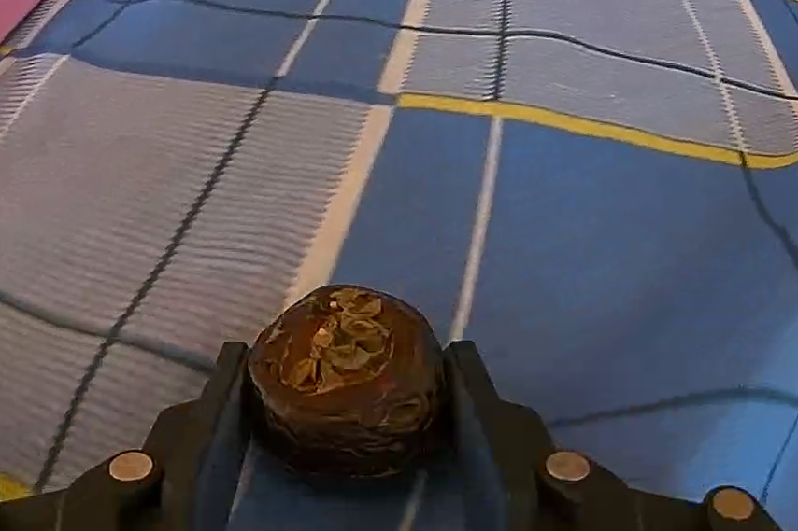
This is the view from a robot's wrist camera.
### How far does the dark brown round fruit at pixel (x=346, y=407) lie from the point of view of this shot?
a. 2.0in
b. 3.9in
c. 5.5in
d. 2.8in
b

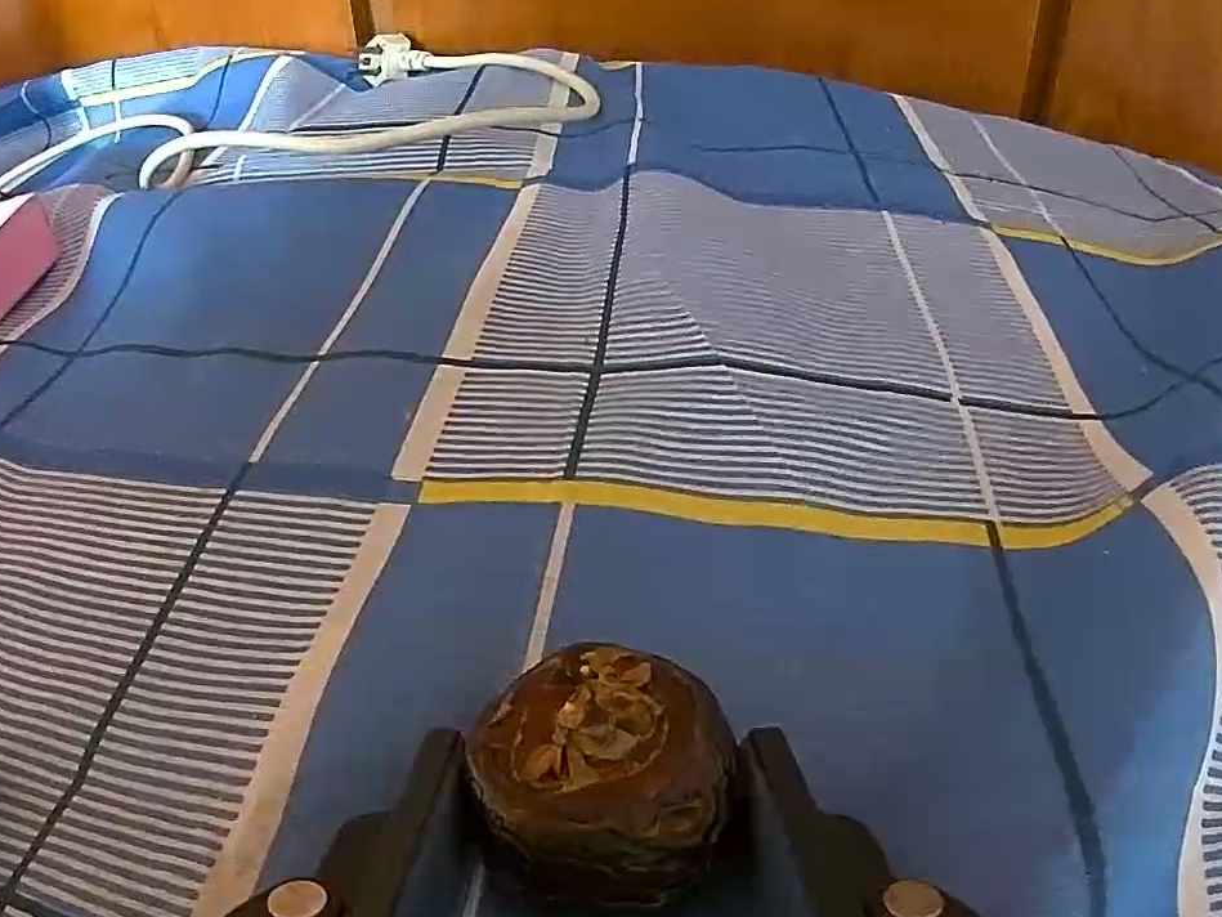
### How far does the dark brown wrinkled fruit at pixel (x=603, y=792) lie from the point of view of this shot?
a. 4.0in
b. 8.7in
a

